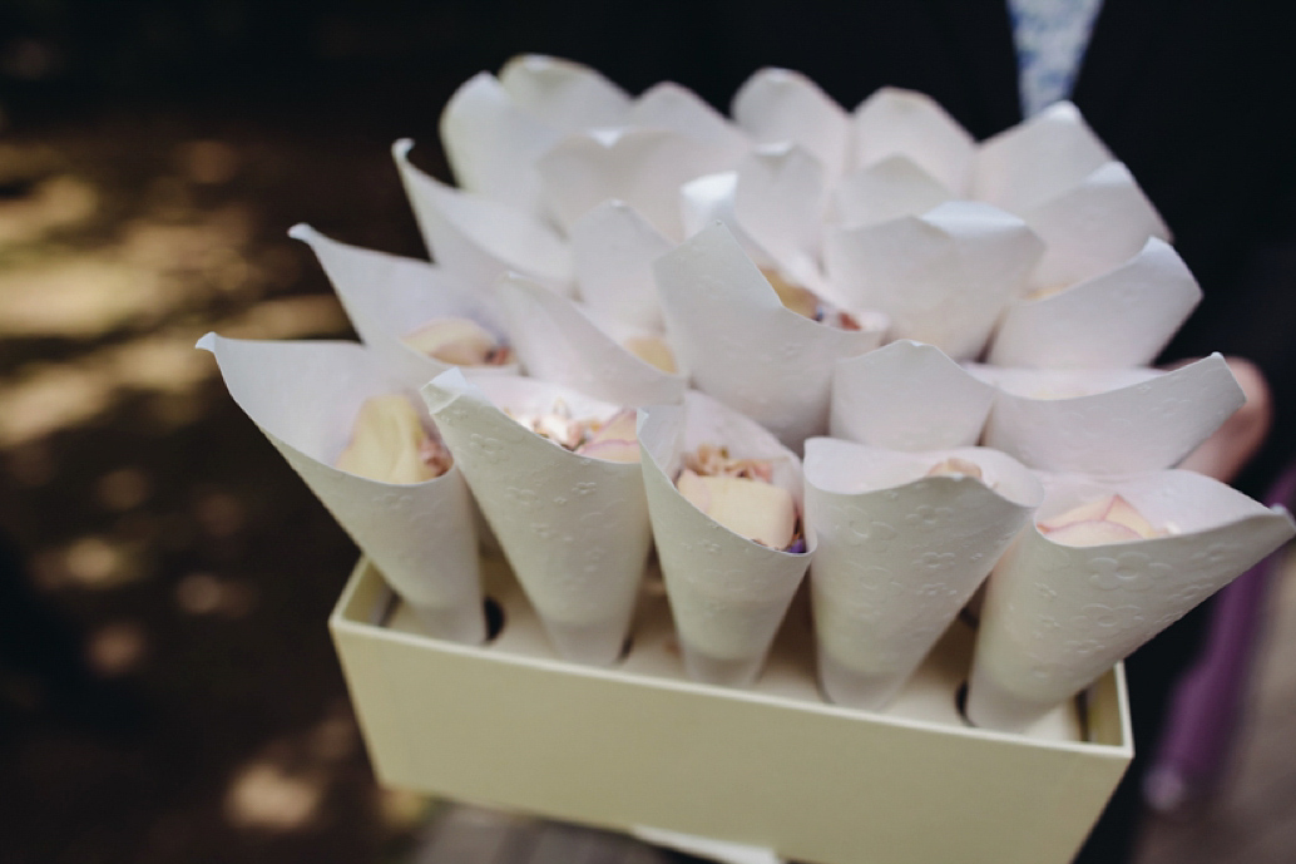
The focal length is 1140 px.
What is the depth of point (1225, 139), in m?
0.62
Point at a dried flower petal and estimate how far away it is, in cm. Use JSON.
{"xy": [392, 444], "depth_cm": 45.7}
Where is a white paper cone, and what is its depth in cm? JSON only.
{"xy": [1107, 588], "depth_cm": 39.5}
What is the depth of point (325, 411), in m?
0.46
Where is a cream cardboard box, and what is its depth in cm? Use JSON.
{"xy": [733, 748], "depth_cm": 48.6}
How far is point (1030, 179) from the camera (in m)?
0.52
